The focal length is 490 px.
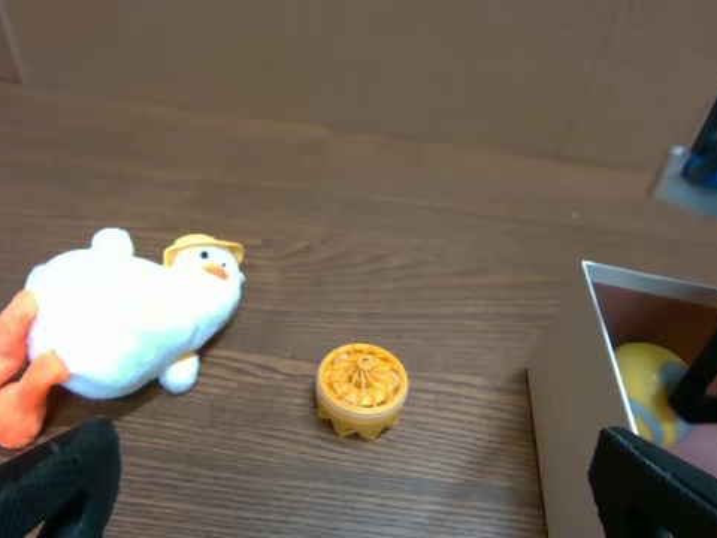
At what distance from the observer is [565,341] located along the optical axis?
26.4 centimetres

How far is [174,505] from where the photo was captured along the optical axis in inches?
9.01

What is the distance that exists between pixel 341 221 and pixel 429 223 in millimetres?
83

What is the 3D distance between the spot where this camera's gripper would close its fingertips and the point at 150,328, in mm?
184

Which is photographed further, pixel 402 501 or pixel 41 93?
pixel 41 93

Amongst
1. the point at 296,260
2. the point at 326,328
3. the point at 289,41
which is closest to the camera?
the point at 326,328

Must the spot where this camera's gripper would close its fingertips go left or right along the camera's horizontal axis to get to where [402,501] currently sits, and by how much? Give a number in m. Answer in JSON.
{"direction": "right", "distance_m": 0.023}

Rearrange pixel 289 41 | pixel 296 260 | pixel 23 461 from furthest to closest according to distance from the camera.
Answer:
1. pixel 289 41
2. pixel 296 260
3. pixel 23 461

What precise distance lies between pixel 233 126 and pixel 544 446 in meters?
0.471

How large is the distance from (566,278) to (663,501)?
0.364 m

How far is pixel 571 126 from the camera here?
57.6cm

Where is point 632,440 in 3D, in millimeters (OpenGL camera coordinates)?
(48, -30, -84)

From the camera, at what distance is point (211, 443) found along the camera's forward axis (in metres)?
0.256

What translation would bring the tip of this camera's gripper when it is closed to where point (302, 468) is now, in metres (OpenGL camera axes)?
(-0.028, -0.070, -0.156)

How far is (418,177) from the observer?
1.720 ft

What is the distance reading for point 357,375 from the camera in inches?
10.79

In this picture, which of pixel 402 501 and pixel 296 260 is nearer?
pixel 402 501

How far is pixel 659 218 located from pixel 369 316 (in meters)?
0.368

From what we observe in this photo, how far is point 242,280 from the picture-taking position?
0.325 m

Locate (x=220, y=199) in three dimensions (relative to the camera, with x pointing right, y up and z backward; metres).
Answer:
(-0.126, 0.063, -0.443)

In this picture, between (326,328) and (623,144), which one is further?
(623,144)

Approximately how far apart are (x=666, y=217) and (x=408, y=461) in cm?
43.3

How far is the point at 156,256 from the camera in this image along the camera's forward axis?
1.213ft

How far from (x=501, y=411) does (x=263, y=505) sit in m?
0.149

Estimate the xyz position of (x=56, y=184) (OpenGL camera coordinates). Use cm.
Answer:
(-27.0, 7.5, -43.0)

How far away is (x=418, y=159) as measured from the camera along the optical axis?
55.7 cm

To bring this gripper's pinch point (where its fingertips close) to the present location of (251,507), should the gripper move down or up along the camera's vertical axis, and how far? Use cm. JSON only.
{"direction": "down", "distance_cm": 8.1}
